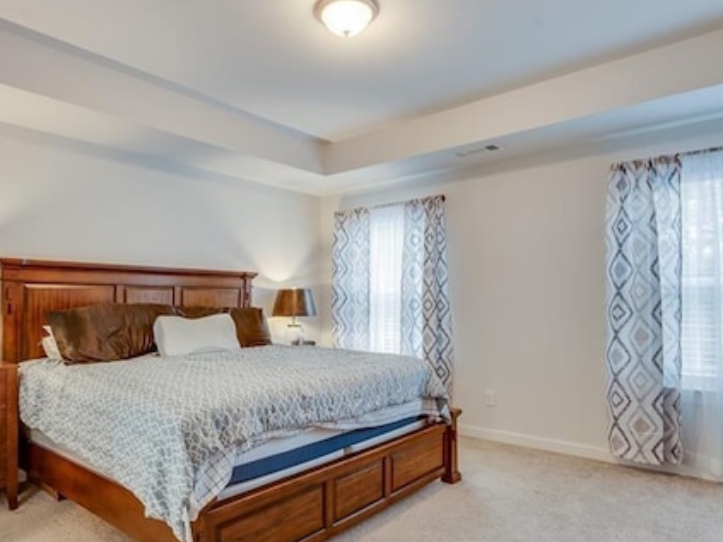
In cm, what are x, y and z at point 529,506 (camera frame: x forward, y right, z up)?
(293, 95, -136)

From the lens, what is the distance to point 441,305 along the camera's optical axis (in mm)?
4617

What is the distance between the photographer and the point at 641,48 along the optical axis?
322 centimetres

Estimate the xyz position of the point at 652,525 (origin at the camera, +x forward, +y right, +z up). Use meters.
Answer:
(2.73, 1.52, -1.35)

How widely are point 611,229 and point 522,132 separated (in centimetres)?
94

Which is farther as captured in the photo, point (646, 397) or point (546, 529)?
point (646, 397)

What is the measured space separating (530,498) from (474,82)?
2.68m

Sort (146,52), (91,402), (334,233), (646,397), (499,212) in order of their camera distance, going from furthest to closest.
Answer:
(334,233)
(499,212)
(646,397)
(146,52)
(91,402)

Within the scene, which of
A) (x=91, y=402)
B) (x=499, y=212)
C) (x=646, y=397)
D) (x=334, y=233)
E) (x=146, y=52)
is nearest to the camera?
(x=91, y=402)

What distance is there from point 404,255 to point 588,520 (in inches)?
108

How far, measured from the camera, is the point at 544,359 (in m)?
4.17

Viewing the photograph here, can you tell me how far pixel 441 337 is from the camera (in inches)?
180

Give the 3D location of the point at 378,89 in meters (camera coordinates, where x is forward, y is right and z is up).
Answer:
(3.65, 0.10, 1.24)

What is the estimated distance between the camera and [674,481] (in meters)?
3.43

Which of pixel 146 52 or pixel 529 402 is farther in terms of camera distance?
pixel 529 402

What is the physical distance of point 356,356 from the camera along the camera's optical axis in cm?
341

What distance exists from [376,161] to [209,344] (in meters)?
2.11

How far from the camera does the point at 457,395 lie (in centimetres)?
460

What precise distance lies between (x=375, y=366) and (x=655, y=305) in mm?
2055

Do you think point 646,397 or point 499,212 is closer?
point 646,397

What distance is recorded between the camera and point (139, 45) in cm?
291

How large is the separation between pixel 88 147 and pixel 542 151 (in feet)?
11.4

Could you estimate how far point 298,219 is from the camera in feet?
18.0
